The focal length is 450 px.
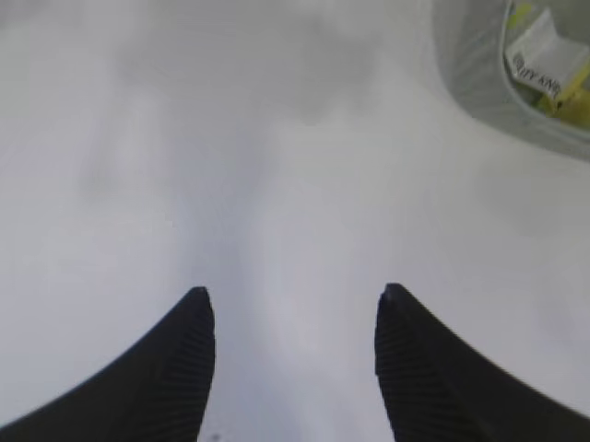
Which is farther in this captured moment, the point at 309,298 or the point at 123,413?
the point at 309,298

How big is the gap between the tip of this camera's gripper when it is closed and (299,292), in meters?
0.190

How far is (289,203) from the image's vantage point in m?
0.305

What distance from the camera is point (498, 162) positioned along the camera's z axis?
0.311 m

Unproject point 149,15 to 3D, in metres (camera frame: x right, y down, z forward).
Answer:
(-0.095, -0.122, 0.295)

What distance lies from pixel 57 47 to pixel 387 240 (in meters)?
0.250

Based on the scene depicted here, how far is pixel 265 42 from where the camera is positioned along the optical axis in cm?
30.0

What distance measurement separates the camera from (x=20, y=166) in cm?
29.4

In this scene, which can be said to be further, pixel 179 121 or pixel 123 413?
pixel 179 121

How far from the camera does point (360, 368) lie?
1.026 ft

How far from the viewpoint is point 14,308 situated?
29.8 cm

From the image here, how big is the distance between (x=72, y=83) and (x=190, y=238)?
12.5cm

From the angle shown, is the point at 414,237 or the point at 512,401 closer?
the point at 512,401

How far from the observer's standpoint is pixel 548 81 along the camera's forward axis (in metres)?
0.278

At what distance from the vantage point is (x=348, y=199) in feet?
1.007

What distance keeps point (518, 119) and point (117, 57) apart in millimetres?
244

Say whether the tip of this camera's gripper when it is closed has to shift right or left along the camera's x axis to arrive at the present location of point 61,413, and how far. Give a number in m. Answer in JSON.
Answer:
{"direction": "left", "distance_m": 0.033}

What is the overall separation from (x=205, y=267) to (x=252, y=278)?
1.27 inches

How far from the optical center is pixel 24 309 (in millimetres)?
298

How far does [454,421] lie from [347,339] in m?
0.250

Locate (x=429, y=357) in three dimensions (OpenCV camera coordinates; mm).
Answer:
(24, 28, 82)

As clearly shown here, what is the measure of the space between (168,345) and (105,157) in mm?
240

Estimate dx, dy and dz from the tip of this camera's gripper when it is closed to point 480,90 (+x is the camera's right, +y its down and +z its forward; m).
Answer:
(0.103, -0.088, 0.132)

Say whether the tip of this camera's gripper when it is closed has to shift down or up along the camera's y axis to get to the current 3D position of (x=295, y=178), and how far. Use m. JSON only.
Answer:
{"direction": "up", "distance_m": 0.043}

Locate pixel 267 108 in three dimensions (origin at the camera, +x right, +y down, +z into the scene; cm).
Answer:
(-1.9, -6.4, 30.1)
